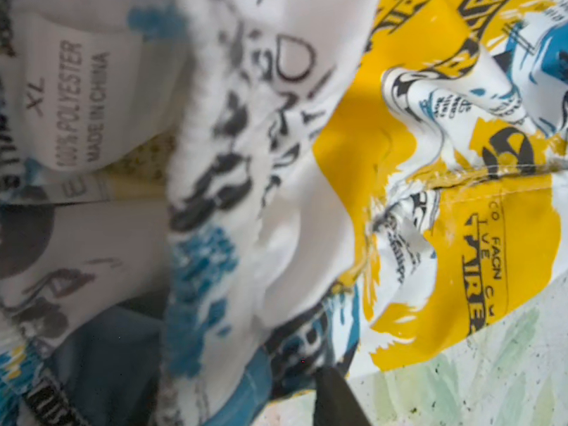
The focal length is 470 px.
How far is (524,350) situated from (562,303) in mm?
39

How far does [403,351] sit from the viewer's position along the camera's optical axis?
6.90 inches

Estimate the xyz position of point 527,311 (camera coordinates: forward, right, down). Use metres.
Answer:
(0.271, 0.126, 0.045)

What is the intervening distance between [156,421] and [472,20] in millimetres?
121

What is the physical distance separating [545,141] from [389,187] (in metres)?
0.085

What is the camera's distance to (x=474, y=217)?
0.171 metres

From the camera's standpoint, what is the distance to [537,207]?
0.184m

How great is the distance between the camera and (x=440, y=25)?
0.406ft

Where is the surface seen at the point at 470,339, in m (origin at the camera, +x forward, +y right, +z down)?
(0.245, 0.087, 0.053)

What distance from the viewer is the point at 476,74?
0.145 m

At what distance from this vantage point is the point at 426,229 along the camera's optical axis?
159 millimetres

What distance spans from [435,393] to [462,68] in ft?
0.486

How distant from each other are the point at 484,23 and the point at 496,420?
0.208 metres

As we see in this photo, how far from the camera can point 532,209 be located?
0.600 ft

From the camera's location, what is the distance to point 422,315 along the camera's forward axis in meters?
0.167

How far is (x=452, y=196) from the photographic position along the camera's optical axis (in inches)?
6.42

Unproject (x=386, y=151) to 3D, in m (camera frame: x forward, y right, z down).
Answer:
(0.123, 0.026, -0.016)
